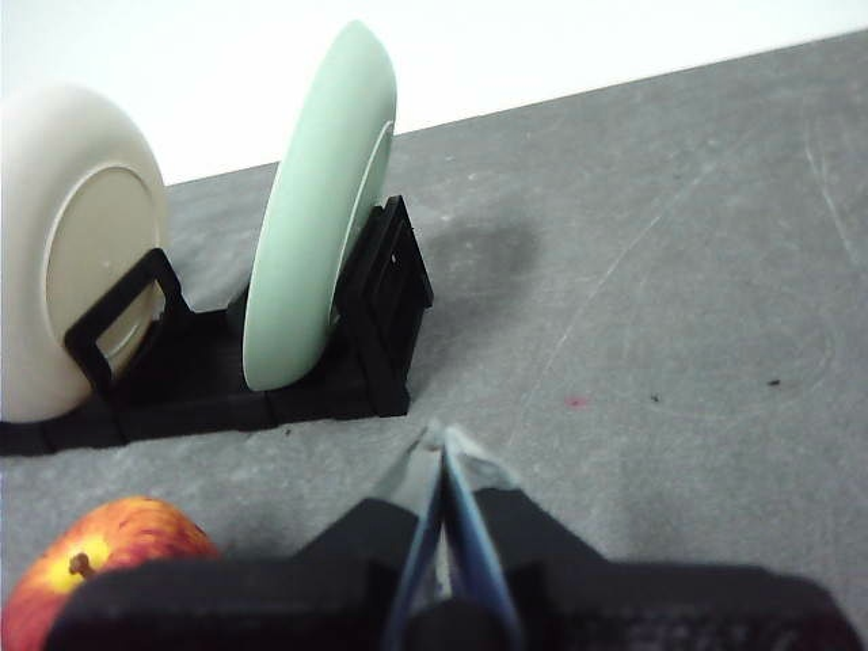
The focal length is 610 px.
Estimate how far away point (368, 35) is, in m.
0.289
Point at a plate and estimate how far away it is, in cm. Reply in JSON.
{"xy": [330, 176], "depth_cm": 25.0}
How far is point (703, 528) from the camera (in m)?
0.232
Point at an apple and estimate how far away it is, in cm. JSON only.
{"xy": [128, 532], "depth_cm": 21.7}
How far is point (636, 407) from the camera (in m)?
0.290
